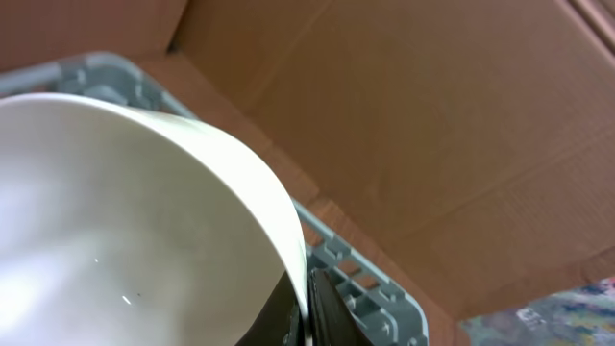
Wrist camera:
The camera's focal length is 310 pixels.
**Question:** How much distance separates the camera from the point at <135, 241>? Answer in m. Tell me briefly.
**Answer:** It's roughly 0.122 m from the lens.

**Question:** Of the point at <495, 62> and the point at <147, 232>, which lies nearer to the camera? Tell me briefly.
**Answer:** I'd say the point at <147, 232>.

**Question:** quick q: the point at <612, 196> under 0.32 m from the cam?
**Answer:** no

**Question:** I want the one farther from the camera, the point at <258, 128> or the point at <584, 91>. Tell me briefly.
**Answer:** That would be the point at <258, 128>.

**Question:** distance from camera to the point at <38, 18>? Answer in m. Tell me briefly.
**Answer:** The camera is 0.329 m from the point at <38, 18>.

